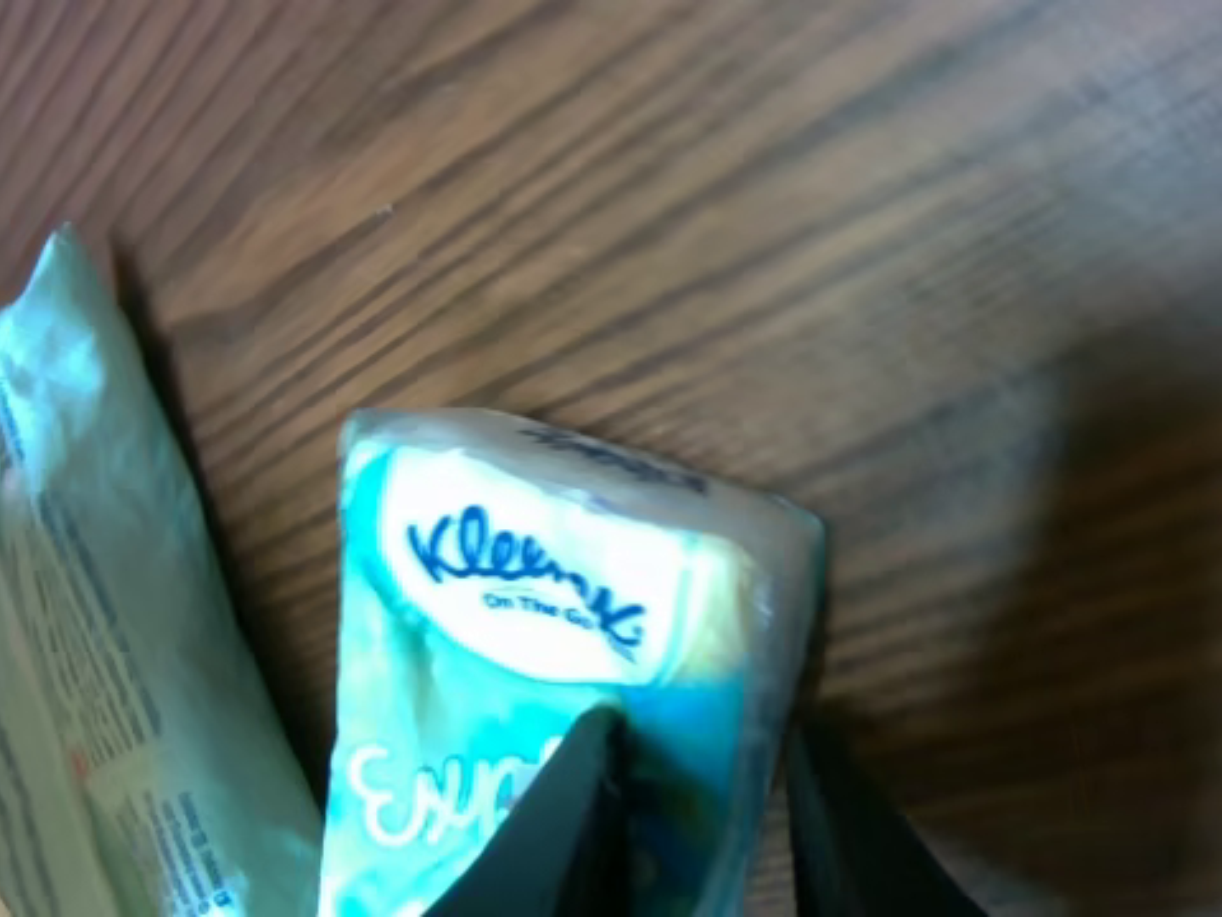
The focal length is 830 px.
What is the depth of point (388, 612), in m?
0.09
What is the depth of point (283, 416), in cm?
13.3
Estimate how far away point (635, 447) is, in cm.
10.8
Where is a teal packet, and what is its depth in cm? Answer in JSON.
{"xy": [576, 576], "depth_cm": 8.5}
